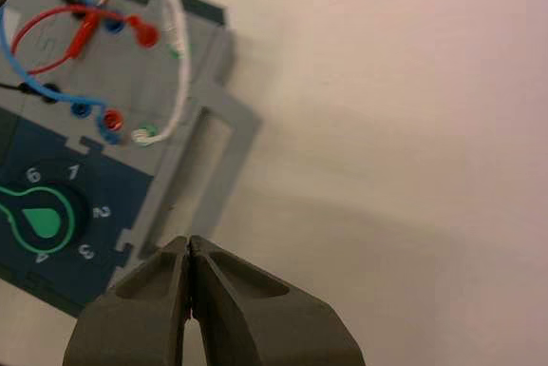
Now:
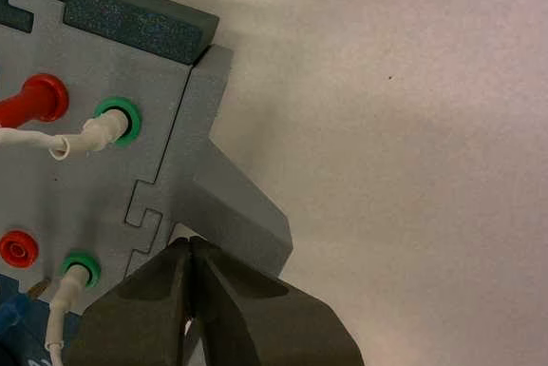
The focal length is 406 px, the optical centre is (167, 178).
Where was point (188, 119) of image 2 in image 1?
[214, 48]
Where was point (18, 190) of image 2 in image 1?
[119, 85]
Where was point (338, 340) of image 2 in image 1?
on the gripper
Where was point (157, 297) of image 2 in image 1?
on the gripper
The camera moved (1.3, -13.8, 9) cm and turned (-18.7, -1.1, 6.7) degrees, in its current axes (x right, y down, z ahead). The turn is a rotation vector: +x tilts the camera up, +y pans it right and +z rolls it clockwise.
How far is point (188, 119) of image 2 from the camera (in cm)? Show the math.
Same point in image 1: (214, 48)
Lens distortion: small
With the camera's turn undone = (214, 48) rotated by (18.7, 1.1, -6.7) degrees = (204, -129)
Shift in y = -129 − 119 = -248 px
Pixels from centre = -129 − 178 = -307 px
Depth = (focal length × move down − pixels from centre × move ahead) / shift = (406 × (-13.8) − (-307) × 9) / (-248) = (-5602.8 − (-2763)) / (-248) = -2839.8 / (-248) = 11.5 cm
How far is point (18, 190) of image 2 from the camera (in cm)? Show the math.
Same point in image 1: (119, 85)
Lens distortion: small
With the camera's turn undone = (119, 85) rotated by (18.7, 1.1, -6.7) degrees = (100, -64)
Shift in y = -64 − 190 = -254 px
Pixels from centre = -64 − 178 = -242 px
Depth = (focal length × move down − pixels from centre × move ahead) / shift = (406 × (-13.8) − (-242) × 9) / (-254) = (-5602.8 − (-2178)) / (-254) = -3424.8 / (-254) = 13.5 cm
